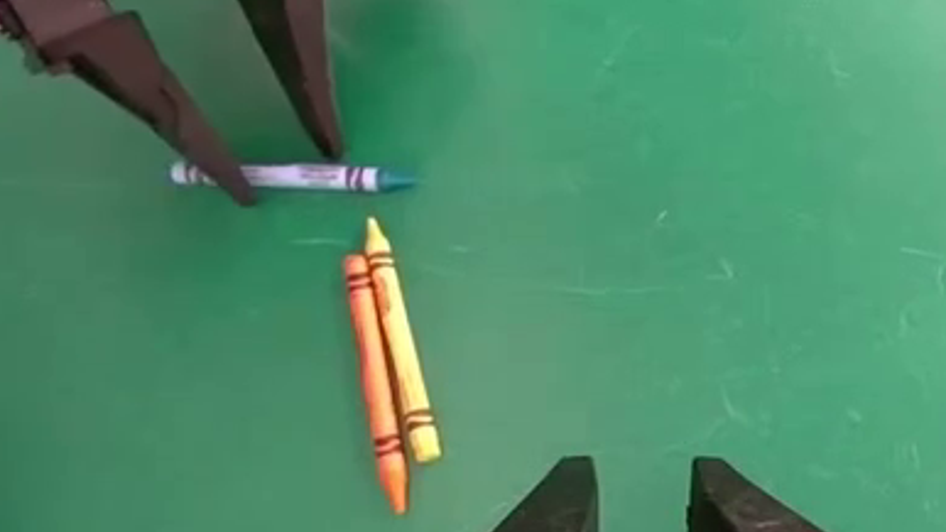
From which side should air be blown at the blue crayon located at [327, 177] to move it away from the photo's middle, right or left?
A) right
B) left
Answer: A
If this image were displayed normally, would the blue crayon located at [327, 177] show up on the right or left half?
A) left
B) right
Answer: A
